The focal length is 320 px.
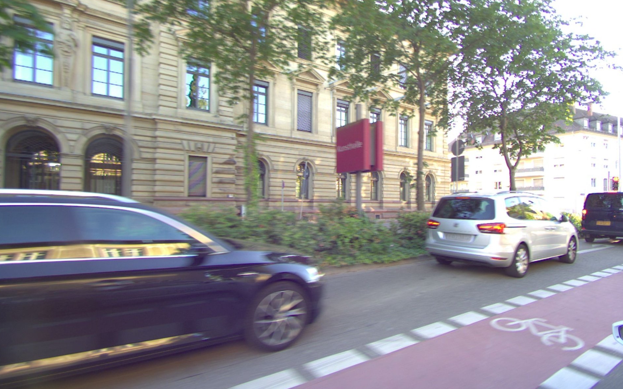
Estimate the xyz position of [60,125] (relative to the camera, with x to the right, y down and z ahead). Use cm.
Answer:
(-1125, -297, 1461)

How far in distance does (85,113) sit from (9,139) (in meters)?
4.74

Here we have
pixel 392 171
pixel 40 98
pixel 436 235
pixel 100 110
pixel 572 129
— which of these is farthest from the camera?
pixel 572 129

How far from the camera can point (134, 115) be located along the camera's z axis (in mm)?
16090

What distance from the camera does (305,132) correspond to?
74.4 feet

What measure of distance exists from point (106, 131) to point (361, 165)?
13505 millimetres

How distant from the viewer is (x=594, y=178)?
45199 millimetres

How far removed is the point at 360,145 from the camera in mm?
8279

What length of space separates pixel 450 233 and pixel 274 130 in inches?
640

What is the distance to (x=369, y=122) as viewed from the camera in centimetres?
873

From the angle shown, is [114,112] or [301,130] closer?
[114,112]

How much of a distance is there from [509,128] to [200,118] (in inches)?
596

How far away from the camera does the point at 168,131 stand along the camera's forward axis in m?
16.8

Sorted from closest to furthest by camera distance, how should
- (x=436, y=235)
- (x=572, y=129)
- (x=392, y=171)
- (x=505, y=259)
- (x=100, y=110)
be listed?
(x=505, y=259) < (x=436, y=235) < (x=100, y=110) < (x=392, y=171) < (x=572, y=129)

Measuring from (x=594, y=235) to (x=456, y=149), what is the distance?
6.87 meters

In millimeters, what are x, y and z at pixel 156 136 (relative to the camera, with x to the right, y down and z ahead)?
(-7864, -2836, 16555)

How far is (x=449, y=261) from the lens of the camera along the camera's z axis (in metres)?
7.89

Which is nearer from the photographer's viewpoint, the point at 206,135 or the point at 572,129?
the point at 206,135

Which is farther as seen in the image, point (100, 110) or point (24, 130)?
point (24, 130)

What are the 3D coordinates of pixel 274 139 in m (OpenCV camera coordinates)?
(-2.43, -3.49, 21.25)

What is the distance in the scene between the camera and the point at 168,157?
1684 cm

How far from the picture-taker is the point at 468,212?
21.4 ft

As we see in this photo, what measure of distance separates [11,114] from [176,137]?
6.44 meters
